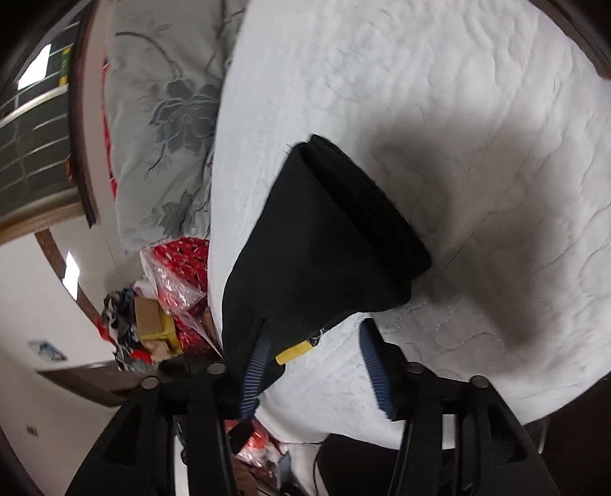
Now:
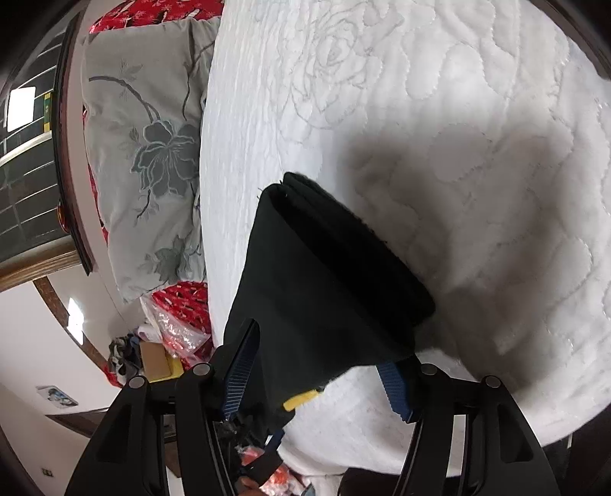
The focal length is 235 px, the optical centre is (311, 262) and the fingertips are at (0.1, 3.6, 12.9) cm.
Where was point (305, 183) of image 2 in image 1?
[329, 145]
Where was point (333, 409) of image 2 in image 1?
[323, 365]
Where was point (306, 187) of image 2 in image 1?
[329, 149]
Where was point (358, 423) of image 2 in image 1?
[345, 381]
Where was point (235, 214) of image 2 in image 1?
[251, 171]
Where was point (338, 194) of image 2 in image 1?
[357, 158]
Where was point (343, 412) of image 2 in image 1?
[332, 368]
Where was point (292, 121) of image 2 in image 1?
[321, 90]
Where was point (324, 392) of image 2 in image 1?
[317, 346]
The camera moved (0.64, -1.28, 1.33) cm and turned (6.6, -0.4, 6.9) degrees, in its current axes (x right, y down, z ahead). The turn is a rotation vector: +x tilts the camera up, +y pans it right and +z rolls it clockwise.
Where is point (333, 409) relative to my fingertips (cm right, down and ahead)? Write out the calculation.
Match in image 1: (323, 365)
Lens distortion: too large to triangulate
Estimated depth ~ 16.7 cm
Right of the camera ~ 1.9 cm
Down from the camera ~ 12.2 cm
From the fingertips = (right, down, depth) - fingertips = (1.9, 12.2, 16.7) - (0.1, 3.6, 12.9) = (1.8, 8.6, 3.8) cm
Would the fingertips close on that exact spot? no
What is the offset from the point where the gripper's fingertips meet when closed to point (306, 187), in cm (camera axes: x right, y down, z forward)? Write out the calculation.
Match in image 1: (329, 149)
Lens distortion: too large to triangulate
Estimated depth ~ 11.7 cm
Right of the camera = (x - centre x) * depth / focal length = (306 - 311) * 11.7 / 235 = -0.2 cm
Down from the camera = (y - centre y) * depth / focal length = (187 - 262) * 11.7 / 235 = -3.7 cm
From the fingertips = (right, down, depth) - fingertips = (-0.2, -3.7, 11.7) - (0.1, 3.6, 12.9) = (-0.3, -7.3, -1.2) cm
Would the fingertips close on that exact spot? no
